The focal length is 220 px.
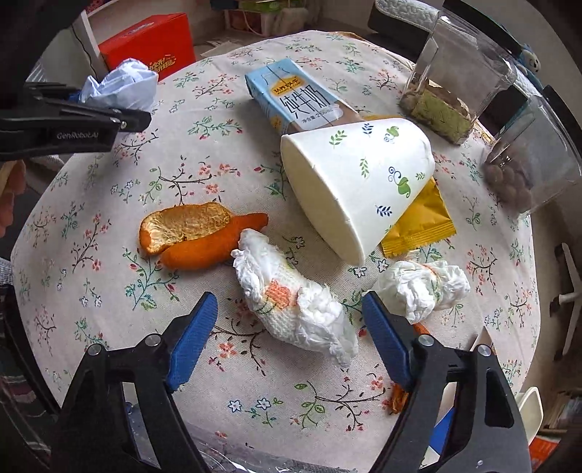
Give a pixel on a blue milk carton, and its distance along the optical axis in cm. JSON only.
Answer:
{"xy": [295, 98], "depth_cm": 15.0}

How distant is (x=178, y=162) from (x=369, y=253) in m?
0.162

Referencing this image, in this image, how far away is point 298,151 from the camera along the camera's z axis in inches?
4.05

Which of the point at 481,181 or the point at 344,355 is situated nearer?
the point at 344,355

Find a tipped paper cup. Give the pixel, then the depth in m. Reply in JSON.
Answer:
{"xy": [357, 182], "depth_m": 0.100}

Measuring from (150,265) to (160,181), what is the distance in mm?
69

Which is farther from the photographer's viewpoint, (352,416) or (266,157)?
(266,157)

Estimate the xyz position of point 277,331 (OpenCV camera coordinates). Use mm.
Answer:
(-7, 48, 109)

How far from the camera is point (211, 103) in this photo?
0.189m

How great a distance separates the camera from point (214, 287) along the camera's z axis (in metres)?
0.136

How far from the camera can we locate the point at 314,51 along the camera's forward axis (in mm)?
239

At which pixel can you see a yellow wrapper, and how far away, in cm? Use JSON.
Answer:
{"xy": [418, 222], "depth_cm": 14.3}

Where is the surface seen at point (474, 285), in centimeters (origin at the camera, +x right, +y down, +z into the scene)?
(16.1, 4.1, 14.5)

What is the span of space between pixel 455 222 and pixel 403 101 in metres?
0.149

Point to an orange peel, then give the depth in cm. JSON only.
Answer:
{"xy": [196, 237], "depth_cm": 13.9}

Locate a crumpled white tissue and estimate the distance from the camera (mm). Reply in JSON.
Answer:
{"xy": [295, 306], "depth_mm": 109}

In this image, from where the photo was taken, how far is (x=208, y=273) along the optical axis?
138 mm

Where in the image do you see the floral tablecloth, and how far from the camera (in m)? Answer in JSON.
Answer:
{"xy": [109, 218], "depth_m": 0.144}

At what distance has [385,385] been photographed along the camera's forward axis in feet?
0.390

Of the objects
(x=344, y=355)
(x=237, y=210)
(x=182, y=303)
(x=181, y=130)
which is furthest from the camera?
(x=181, y=130)

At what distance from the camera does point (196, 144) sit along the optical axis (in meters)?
0.171

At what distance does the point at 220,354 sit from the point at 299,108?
0.176 meters

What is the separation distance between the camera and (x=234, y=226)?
13.4 cm
